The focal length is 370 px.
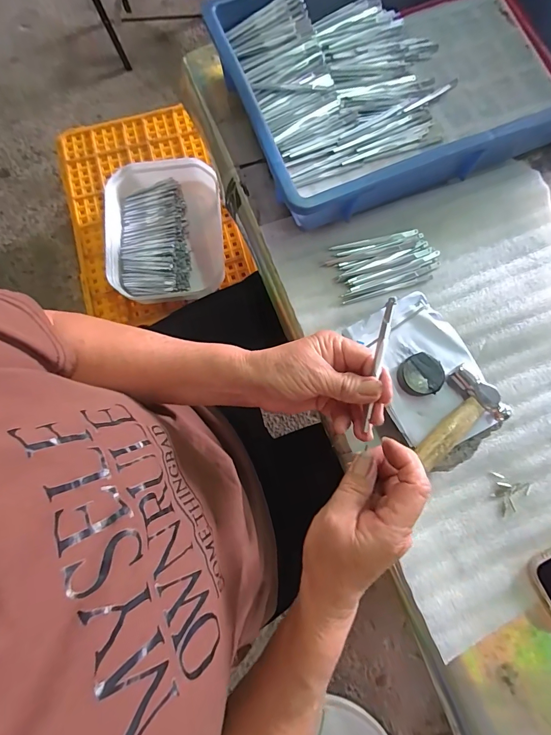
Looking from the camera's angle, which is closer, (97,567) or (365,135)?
(97,567)

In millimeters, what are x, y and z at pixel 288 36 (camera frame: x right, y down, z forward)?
(16, -393, 415)

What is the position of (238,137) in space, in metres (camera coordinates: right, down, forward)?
(-0.049, -0.313, 0.484)

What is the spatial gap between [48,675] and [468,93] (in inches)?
26.07

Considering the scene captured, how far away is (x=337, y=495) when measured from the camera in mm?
269

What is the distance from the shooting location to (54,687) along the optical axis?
0.524ft

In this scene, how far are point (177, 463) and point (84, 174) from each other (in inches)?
31.42

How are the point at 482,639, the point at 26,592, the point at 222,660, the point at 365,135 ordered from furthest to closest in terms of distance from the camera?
the point at 365,135 > the point at 482,639 > the point at 222,660 > the point at 26,592

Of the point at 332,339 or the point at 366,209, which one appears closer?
the point at 332,339

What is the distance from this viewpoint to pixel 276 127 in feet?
1.418

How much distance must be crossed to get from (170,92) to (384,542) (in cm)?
148.6

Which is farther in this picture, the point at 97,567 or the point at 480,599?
the point at 480,599

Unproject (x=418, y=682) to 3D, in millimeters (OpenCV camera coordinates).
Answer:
(316, 683, 872)

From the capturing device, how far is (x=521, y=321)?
0.405 metres

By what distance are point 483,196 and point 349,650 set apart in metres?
0.977

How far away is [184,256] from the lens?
73.7 cm

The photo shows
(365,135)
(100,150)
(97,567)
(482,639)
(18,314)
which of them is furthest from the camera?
(100,150)

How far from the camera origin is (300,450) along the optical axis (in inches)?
23.86

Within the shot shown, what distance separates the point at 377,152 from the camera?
0.440 metres

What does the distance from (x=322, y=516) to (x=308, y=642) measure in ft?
0.267

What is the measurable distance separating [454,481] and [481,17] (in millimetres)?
598

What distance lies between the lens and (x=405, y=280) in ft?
1.378

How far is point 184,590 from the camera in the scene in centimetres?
24.0
